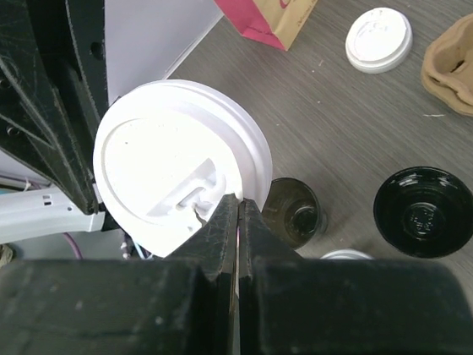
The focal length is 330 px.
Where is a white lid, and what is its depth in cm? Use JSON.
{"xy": [379, 38], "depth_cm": 45.7}
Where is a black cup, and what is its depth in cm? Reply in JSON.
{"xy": [426, 211], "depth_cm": 39.3}
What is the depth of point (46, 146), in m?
0.177
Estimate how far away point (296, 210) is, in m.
0.462
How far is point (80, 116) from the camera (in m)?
0.172
